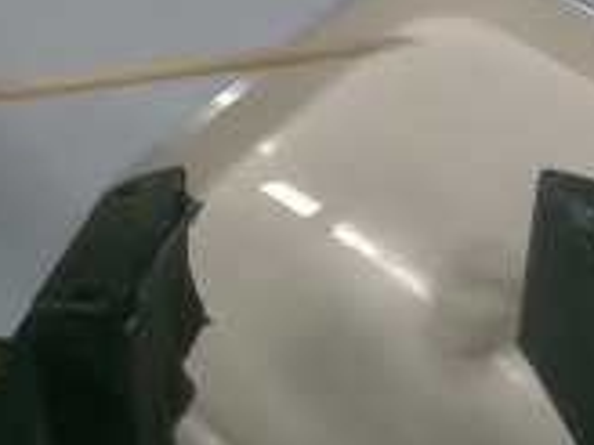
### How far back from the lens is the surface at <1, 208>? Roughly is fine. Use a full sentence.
Along the camera's viewing axis, the surface at <1, 208> is 21 cm out.

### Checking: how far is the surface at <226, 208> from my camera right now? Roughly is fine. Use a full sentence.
The surface at <226, 208> is at a depth of 21 cm.

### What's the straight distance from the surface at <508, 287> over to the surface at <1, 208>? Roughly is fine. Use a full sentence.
The surface at <1, 208> lies at a distance from the surface at <508, 287> of about 13 cm.

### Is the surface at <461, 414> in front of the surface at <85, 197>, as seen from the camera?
Yes

